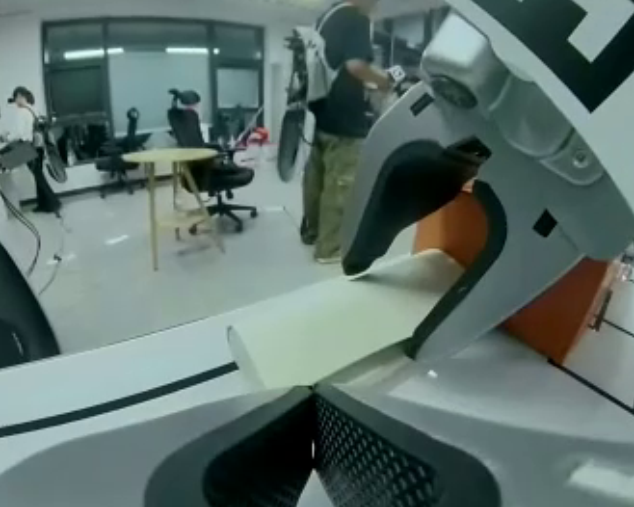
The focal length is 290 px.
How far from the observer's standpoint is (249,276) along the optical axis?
6.021 ft

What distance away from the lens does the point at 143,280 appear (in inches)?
66.92

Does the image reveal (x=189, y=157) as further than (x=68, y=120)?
No

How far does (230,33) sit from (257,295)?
4770mm

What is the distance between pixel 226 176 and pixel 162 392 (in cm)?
238.0

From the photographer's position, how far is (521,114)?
87 mm

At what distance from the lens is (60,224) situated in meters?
2.437

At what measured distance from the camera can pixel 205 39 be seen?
3896 millimetres

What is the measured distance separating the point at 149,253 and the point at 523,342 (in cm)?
234.0

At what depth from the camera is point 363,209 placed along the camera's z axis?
0.158 m

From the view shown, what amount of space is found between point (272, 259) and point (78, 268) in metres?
1.429

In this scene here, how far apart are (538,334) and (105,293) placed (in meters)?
1.992

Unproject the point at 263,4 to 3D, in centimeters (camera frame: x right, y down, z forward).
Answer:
(-91.7, -420.7, 392.5)

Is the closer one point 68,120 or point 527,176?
point 527,176

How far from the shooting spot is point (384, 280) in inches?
7.29

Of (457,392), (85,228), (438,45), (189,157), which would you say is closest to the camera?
(438,45)

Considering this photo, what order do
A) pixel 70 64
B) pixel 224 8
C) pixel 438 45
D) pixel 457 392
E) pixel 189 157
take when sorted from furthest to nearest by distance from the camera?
1. pixel 224 8
2. pixel 70 64
3. pixel 189 157
4. pixel 457 392
5. pixel 438 45

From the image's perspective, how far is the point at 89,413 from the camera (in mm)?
118

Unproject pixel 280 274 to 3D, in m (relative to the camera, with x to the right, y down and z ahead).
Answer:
(-0.238, 0.139, 1.881)

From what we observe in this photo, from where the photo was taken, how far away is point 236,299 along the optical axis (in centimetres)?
161.9

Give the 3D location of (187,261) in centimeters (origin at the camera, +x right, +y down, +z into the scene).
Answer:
(-91.2, 6.0, 195.7)

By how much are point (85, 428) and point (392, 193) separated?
0.199 meters

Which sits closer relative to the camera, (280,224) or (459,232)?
(459,232)
